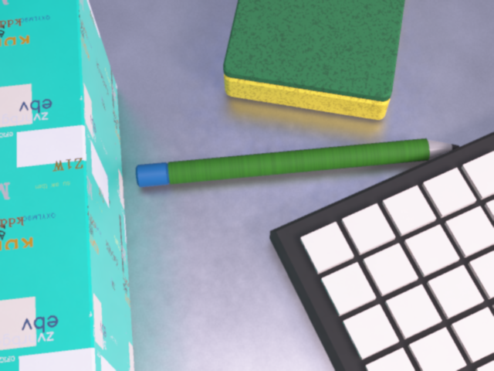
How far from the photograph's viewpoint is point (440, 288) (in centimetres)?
33.2

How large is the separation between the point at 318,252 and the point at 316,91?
0.241 feet

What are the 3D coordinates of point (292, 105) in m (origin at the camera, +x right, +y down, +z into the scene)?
(0.021, -0.036, 0.379)

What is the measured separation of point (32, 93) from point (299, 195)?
13.1 centimetres

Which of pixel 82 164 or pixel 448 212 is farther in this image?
pixel 448 212

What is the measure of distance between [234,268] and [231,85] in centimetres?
8.2

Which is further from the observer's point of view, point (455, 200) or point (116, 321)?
point (455, 200)

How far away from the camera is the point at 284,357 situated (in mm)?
340

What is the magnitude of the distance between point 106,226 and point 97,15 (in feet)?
0.453

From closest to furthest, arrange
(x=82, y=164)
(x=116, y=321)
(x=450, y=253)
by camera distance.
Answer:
(x=82, y=164) → (x=116, y=321) → (x=450, y=253)

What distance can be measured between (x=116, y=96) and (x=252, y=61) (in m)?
0.066

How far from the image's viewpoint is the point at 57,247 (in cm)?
26.4

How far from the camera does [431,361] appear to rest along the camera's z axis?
1.053ft

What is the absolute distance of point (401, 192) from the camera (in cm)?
34.7

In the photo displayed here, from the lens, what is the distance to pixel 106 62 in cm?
35.7

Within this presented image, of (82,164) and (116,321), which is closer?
(82,164)

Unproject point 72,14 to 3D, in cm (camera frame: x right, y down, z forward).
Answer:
(-6.2, -6.1, 29.7)

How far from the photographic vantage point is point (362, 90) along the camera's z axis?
0.358 meters

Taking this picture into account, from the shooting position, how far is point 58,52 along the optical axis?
291mm

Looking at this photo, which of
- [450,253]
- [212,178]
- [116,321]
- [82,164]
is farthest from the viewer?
[212,178]

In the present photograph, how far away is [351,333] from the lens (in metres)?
0.326

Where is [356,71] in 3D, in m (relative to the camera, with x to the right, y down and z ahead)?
(0.048, -0.049, 0.361)

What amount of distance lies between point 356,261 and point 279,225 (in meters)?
0.040
